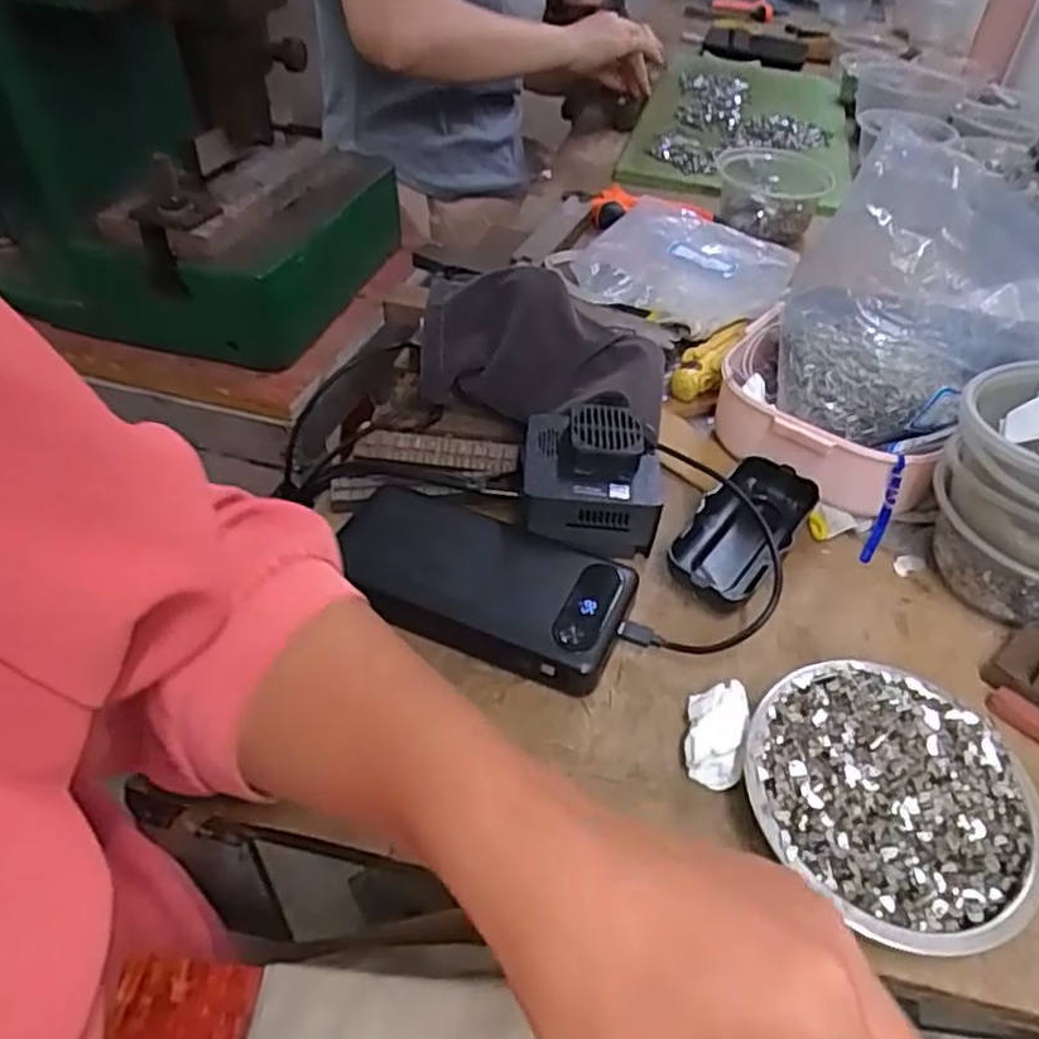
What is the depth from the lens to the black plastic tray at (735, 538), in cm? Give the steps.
Edge pixels: (787, 466), (696, 594)
Physical size parallel to the image plane ≈ 9.0 cm
Apparent size = √((787 - 696)² + (594 - 466)²) = 157 px
Focal length ≈ 790 px
Distance from the camera = focal length × physical size / apparent size = 790 × 9.0 / 157 = 45.3 cm
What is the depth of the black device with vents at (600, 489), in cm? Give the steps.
Edge pixels: (592, 400), (592, 555)
Physical size parallel to the image plane ≈ 8.9 cm
Apparent size = 555 - 400 = 155 px
Distance from the camera = focal length × physical size / apparent size = 790 × 8.9 / 155 = 45.4 cm
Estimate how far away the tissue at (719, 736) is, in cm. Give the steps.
Edge pixels: (721, 682), (711, 791)
Physical size parallel to the image plane ≈ 5.0 cm
Apparent size = √((721 - 711)² + (791 - 682)²) = 109 px
Distance from the camera = focal length × physical size / apparent size = 790 × 5.0 / 109 = 36.2 cm
